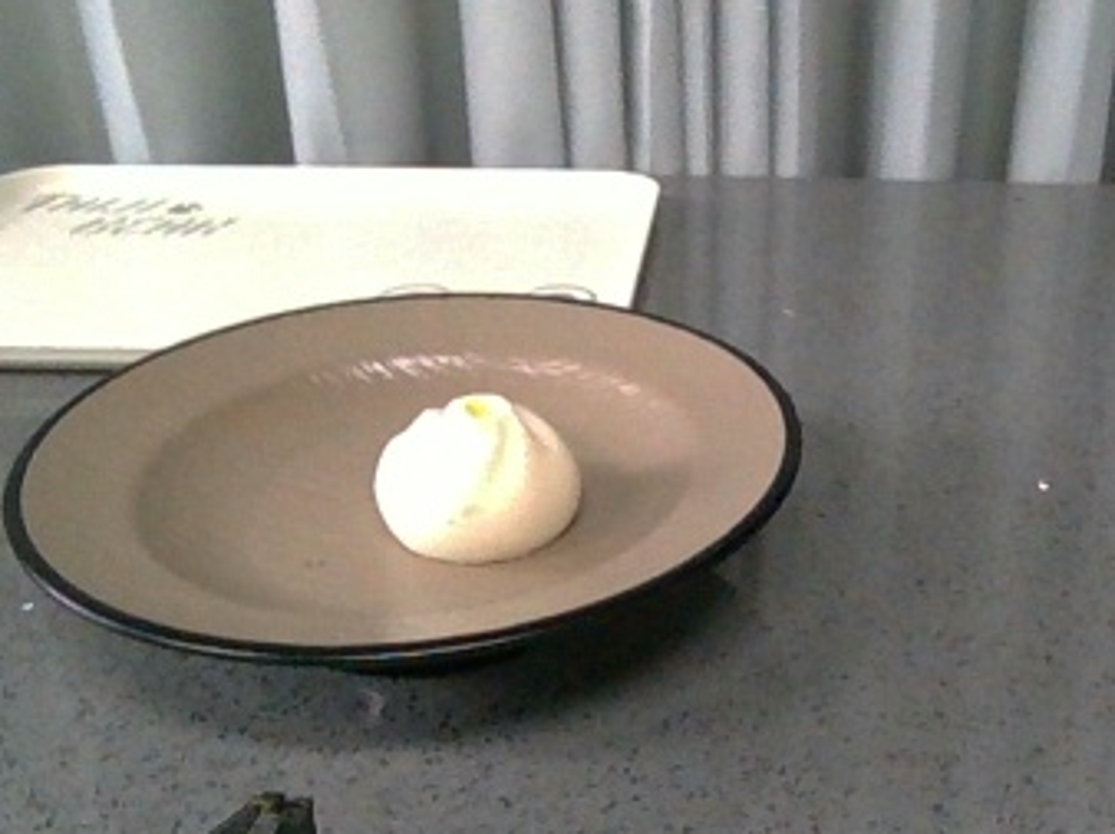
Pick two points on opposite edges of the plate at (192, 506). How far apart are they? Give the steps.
Physical span ≈ 21.4 cm
Edge pixels: (4, 514), (800, 453)
Span in pixels = √((800 − 4)² + (514 − 453)²) = 798 px
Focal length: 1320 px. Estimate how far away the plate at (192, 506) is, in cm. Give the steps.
Distance from the camera = focal length × physical span / span in pixels = 1320 × 21.4 / 798 = 35.4 cm
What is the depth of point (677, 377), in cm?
43.8
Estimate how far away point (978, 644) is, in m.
0.378
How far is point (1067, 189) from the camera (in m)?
0.767
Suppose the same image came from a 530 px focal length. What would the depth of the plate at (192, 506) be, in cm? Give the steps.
Distance from the camera = focal length × physical span / span in pixels = 530 × 21.4 / 798 = 14.2 cm
